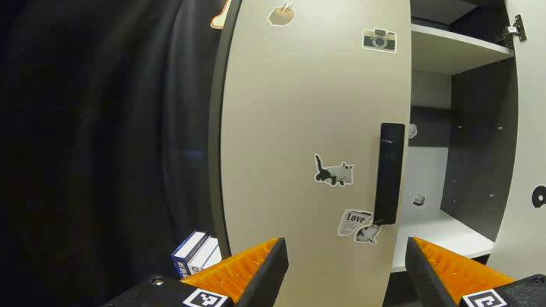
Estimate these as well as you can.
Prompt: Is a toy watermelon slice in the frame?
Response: No.

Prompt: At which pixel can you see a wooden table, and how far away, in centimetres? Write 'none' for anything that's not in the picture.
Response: none

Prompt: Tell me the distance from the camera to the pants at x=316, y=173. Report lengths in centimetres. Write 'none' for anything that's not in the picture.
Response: none

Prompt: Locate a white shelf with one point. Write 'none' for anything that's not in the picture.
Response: x=451, y=58

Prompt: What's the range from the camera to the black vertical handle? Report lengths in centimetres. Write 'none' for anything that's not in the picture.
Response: 25.7

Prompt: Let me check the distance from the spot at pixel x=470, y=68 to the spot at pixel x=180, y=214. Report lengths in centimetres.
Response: 102.6

